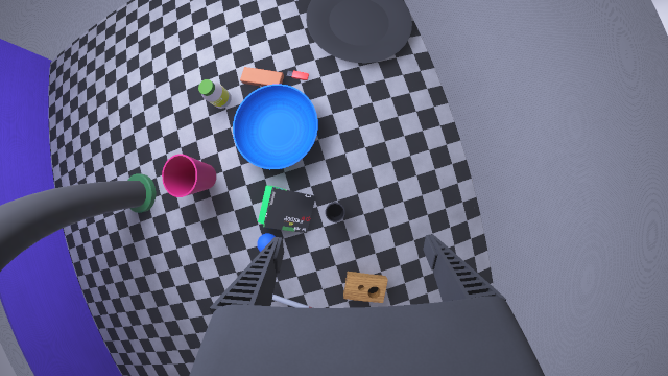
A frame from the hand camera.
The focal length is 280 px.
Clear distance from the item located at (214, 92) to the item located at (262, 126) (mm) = 45
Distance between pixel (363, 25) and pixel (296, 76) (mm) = 191
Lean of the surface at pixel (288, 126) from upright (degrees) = 90
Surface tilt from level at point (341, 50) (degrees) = 19
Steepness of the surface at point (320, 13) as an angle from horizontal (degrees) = 19
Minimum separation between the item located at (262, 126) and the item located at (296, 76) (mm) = 43
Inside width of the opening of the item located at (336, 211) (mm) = 32
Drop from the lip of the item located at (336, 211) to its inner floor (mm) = 50
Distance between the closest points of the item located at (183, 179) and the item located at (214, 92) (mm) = 116
